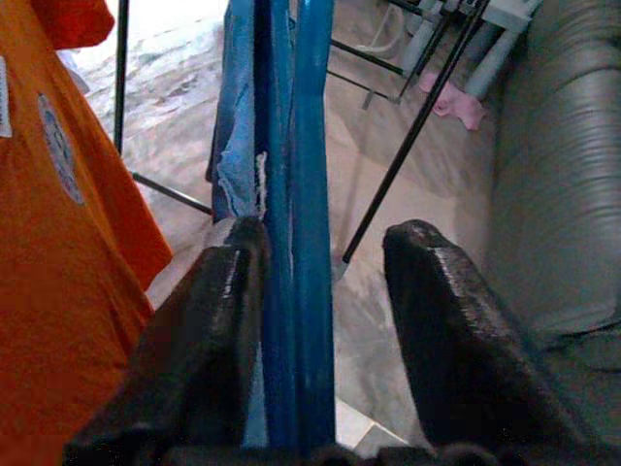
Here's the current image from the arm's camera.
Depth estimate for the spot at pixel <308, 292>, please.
About 10.7 centimetres
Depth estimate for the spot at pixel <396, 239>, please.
About 9.5 centimetres
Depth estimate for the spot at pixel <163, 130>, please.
About 102.3 centimetres
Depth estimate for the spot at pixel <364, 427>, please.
About 78.3 centimetres
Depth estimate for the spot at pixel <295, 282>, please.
About 10.9 centimetres
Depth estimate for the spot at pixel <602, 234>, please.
About 57.7 centimetres
